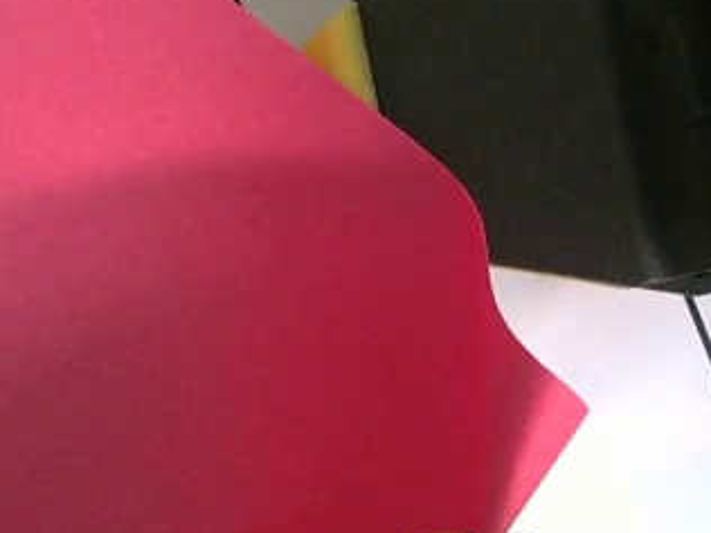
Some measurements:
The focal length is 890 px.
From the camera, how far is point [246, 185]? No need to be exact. roughly 14 cm
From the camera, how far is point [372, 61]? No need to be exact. roughly 12 cm
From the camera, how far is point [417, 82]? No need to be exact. roughly 12 cm
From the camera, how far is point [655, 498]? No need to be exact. roughly 20 cm
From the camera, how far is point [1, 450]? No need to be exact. roughly 12 cm
